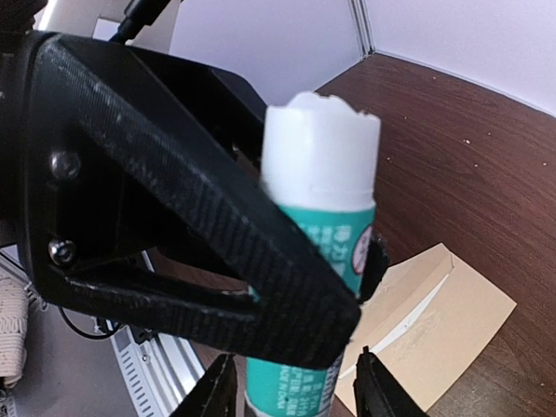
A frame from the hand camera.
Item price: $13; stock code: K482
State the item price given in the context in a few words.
$13
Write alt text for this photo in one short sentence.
A black gripper holds a white-topped teal container near a brown envelope on a dark wood surface.
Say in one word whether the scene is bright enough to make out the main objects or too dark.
Bright
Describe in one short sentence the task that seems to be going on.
A robotic gripper is holding a container above a table.
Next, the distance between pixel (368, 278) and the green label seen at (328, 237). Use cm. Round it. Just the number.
3
